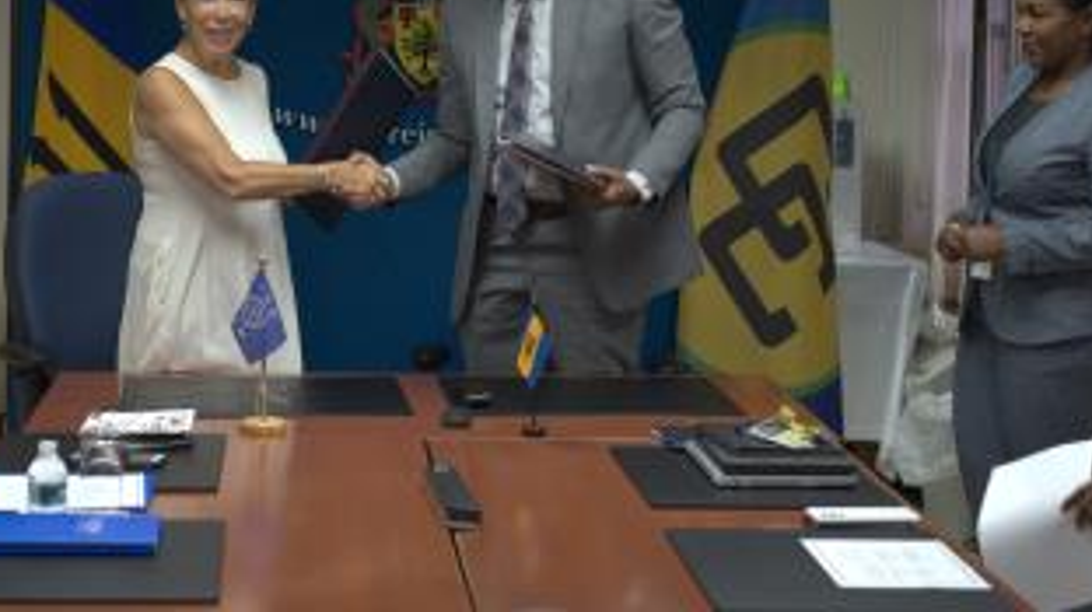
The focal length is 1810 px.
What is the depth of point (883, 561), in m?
2.230
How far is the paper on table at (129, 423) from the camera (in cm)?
283.8
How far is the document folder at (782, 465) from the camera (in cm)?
260.9
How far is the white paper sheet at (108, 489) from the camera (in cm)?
245.8
